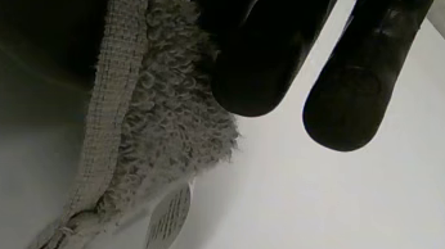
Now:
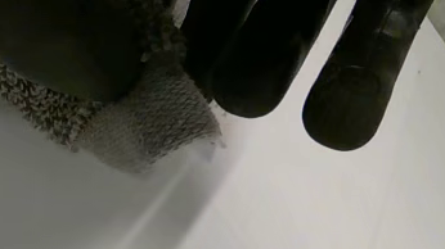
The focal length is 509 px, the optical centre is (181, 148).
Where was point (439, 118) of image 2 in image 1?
out of view
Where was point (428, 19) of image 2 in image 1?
out of view
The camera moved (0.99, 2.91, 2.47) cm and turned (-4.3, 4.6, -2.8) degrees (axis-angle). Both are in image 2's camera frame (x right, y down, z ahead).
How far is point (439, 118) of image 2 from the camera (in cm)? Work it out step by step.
Same point in image 1: out of view, so can't triangulate
Estimated depth ~ 45.2 cm
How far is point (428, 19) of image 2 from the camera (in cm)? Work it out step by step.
Same point in image 1: out of view, so can't triangulate
Estimated depth ~ 62.1 cm
